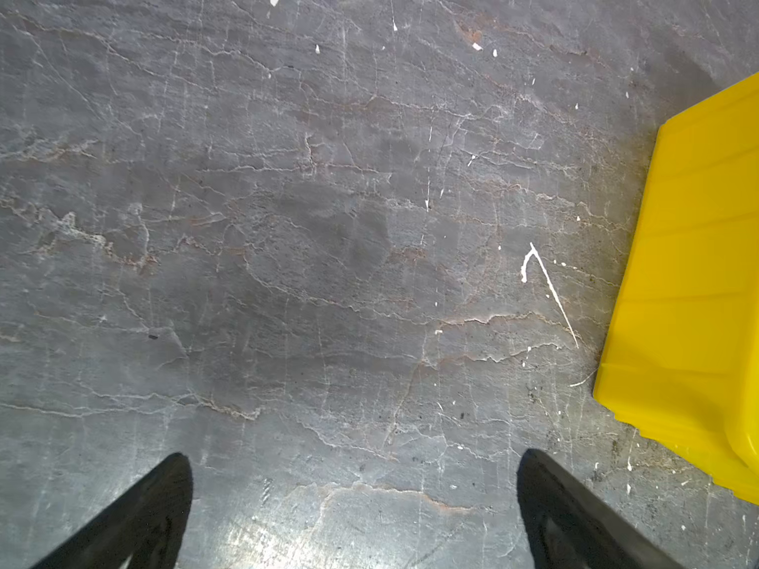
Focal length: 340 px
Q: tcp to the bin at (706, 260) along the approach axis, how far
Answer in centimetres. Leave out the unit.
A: 11
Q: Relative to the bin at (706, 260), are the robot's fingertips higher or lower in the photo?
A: lower
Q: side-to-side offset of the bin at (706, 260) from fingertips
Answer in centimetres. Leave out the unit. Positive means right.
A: +20
